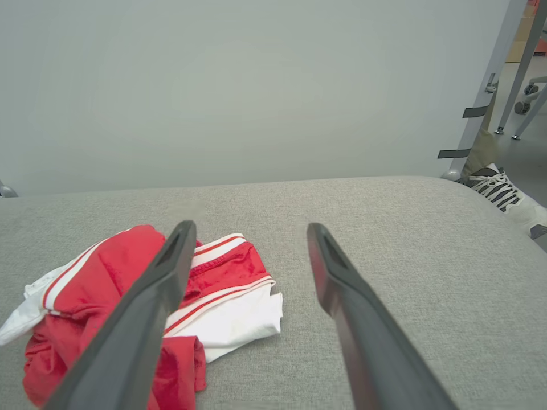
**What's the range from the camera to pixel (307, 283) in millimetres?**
276 mm

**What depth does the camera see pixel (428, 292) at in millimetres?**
273 mm

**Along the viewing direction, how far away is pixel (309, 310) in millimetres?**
254 mm

